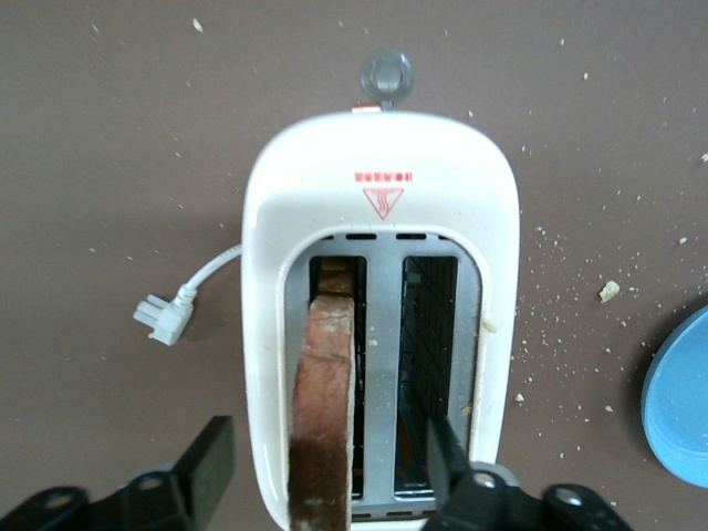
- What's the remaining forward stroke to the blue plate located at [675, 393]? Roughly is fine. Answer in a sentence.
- To be level with the blue plate located at [675, 393], the gripper must still advance 22 centimetres.
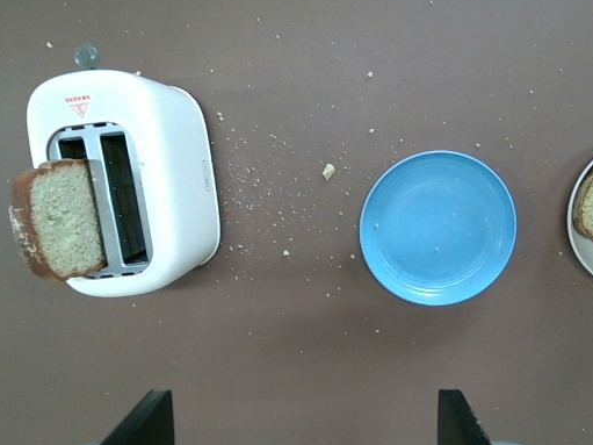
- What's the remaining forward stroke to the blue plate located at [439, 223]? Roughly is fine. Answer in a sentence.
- To be level with the blue plate located at [439, 223], the gripper must still advance 42 centimetres.
